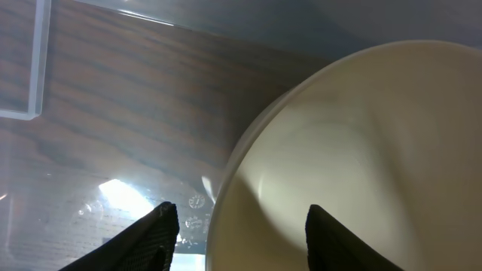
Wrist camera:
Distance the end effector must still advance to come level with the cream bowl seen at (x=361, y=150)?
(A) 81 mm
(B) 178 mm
A
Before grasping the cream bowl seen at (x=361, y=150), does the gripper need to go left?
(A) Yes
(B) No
B
